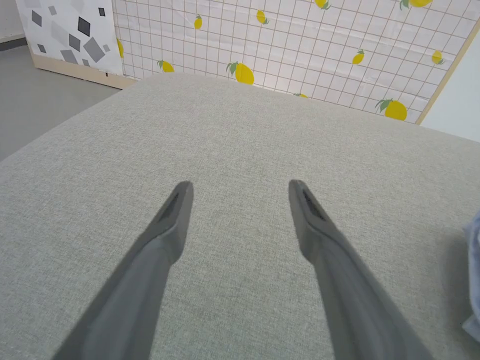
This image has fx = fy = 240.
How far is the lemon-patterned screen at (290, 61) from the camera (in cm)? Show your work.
True span ≈ 126.8 cm
Endpoints: (122, 61), (456, 61)
Span in pixels = 456 - 122 = 334 px
Distance = focal length × true span / span in pixels = 240 × 126.8 / 334 = 91.1 cm
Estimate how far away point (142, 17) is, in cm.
94.9
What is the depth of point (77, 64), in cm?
116.9
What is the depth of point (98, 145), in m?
0.29
